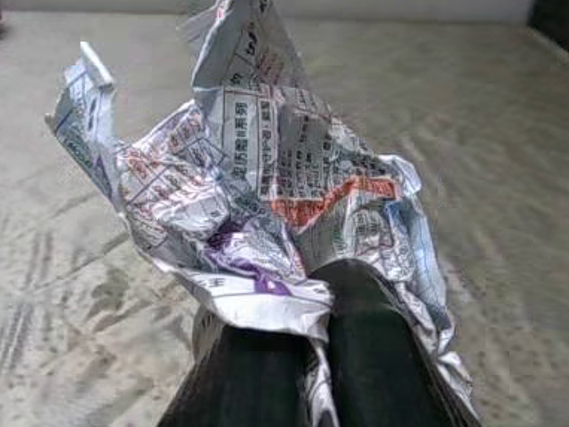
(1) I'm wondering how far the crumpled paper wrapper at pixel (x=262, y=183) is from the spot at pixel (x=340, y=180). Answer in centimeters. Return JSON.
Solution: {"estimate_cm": 2.2}
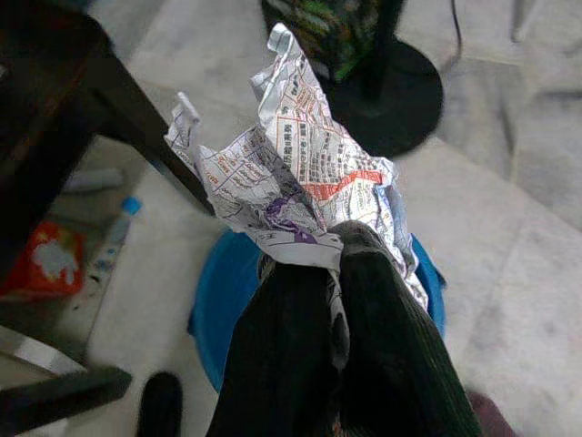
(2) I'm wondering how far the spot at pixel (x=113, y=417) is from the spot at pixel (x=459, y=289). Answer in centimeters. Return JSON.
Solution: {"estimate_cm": 61.8}
